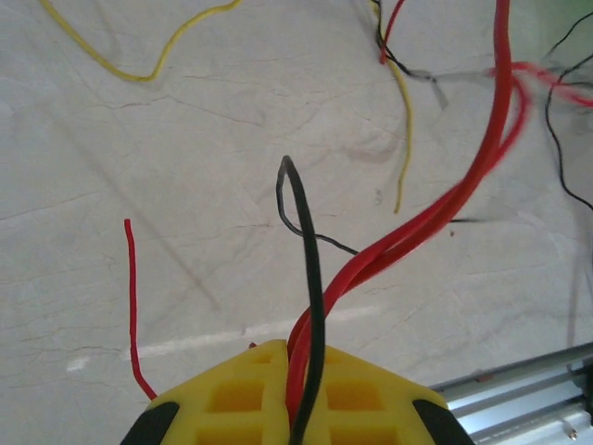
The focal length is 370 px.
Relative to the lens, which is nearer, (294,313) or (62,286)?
(62,286)

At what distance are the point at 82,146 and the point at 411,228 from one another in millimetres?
203

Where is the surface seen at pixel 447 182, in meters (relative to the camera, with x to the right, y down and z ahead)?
(0.128, -0.034, 0.297)

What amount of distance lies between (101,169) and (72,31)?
0.253ft

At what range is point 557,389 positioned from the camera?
368 mm

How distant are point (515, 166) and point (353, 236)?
0.171 metres

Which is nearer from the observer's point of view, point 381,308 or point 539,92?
point 381,308

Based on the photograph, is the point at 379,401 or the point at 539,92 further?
the point at 539,92

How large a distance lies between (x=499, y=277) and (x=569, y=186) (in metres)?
0.117

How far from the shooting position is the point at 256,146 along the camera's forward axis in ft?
0.795

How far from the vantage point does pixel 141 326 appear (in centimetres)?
22.9

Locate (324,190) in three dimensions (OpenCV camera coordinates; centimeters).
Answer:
(2.4, -2.4, 26.2)

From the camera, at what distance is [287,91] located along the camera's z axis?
9.69 inches

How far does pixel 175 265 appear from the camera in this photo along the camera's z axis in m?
0.232

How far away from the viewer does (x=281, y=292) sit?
25.8 cm

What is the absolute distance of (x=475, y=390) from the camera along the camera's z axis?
1.077 feet

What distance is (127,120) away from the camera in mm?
215

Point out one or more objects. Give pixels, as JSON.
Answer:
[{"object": "black strand", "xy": [310, 278]}]
